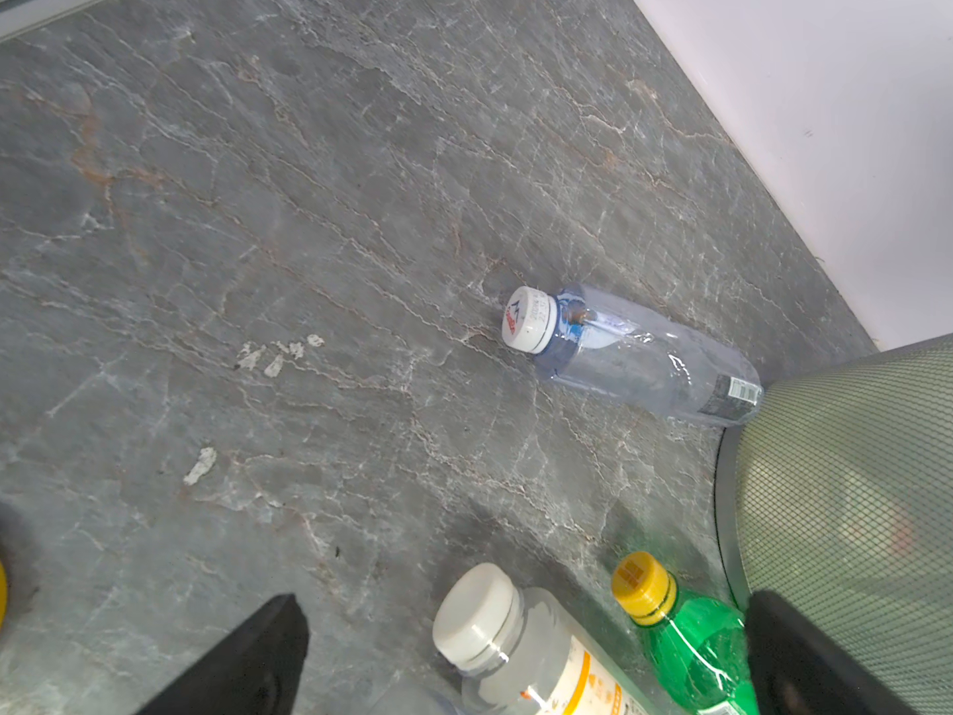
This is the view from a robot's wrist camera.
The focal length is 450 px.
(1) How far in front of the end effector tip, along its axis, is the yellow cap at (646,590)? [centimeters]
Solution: Looks like 9.7 centimeters.
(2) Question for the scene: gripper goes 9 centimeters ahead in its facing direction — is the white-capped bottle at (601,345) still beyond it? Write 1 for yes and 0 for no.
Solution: 1
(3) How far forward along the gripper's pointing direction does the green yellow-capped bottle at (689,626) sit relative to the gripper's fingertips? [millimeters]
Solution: 94 millimeters more.
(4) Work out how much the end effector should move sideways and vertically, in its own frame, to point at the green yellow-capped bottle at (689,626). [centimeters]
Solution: It's 9.6 centimeters right and 13.6 centimeters down.
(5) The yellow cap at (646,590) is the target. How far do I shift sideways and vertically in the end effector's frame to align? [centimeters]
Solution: The gripper should go 7.0 centimeters right and 11.3 centimeters down.
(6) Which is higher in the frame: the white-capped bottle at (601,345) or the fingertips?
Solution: In the frame, the white-capped bottle at (601,345) appears higher than the fingertips.
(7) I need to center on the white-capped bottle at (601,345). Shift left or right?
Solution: Right, as far as I can tell.
